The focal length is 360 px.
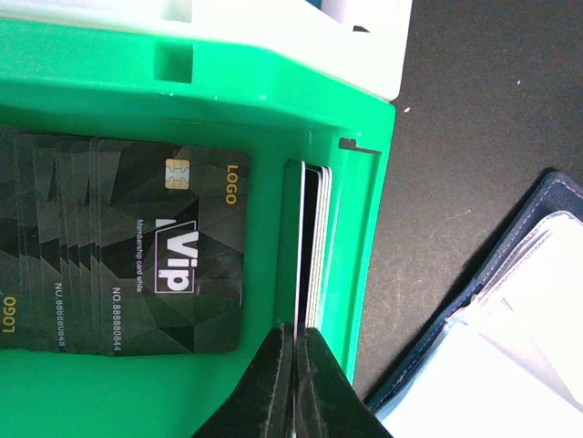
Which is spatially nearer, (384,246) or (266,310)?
(266,310)

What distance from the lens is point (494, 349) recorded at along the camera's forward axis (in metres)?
0.157

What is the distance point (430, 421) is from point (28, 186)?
191mm

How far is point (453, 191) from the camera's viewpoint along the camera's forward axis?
0.152 meters

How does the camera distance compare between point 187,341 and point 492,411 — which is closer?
point 187,341

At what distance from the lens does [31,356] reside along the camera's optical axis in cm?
13.3

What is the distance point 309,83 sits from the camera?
0.233ft

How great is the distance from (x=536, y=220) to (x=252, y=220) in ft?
0.404

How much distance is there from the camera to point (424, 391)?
0.159 metres

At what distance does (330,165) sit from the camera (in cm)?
9.3

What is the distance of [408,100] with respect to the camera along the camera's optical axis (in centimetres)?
14.3

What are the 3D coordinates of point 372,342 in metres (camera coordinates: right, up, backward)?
(0.038, -0.056, -0.167)

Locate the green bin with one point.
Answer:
[109, 100]

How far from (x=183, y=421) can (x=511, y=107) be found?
0.572ft

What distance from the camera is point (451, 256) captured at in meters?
0.159

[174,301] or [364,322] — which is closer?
[174,301]

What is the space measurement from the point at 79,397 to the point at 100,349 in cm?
1.8

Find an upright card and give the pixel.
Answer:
(308, 237)

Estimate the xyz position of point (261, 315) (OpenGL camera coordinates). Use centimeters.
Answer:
(-1.1, -3.5, -13.2)
